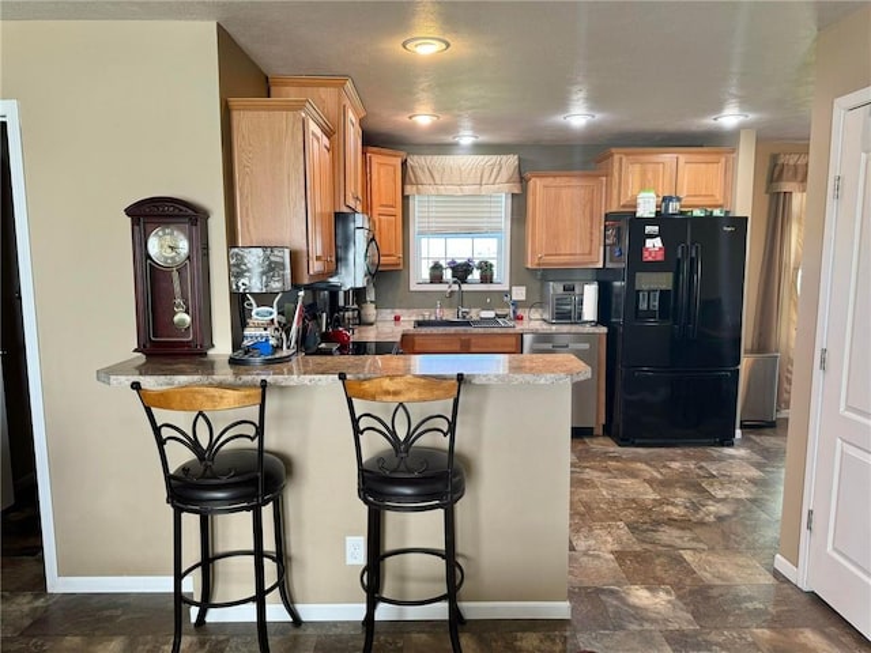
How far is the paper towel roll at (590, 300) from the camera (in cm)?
494.5
